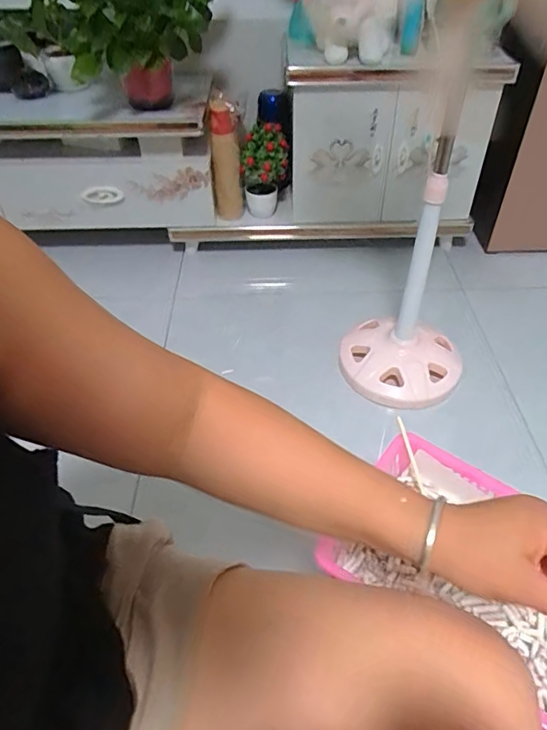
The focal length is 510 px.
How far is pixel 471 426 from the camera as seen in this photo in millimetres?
1538

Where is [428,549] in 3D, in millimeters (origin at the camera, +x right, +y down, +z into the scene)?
(108, 128, 356)

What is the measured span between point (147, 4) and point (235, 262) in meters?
0.705

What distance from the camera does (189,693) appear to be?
13.89 inches

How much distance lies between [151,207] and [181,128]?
25.8 centimetres

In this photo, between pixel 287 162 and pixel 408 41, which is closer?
pixel 408 41

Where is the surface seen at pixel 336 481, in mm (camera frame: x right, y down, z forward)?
(47, 86, 378)

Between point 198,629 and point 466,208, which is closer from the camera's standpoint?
point 198,629

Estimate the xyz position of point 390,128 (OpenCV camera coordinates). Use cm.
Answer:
(28.6, -57.6, 119.8)

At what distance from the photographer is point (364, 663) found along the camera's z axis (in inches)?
13.68

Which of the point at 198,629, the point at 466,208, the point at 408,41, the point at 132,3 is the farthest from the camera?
the point at 466,208

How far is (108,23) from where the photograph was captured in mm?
1021

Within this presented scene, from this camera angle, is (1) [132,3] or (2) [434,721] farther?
(1) [132,3]

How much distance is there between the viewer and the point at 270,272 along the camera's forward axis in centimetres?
151.5

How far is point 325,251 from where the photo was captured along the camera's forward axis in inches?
58.78

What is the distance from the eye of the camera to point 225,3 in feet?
4.255

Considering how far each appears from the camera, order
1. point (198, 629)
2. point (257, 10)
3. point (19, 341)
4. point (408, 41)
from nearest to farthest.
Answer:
1. point (19, 341)
2. point (198, 629)
3. point (408, 41)
4. point (257, 10)

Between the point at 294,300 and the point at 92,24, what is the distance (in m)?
0.834

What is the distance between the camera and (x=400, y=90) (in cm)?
111.2

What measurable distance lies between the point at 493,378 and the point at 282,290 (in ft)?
2.194

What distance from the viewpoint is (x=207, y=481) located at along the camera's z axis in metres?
0.408

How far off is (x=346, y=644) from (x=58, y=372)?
0.864 feet

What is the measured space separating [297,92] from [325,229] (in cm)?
39.6
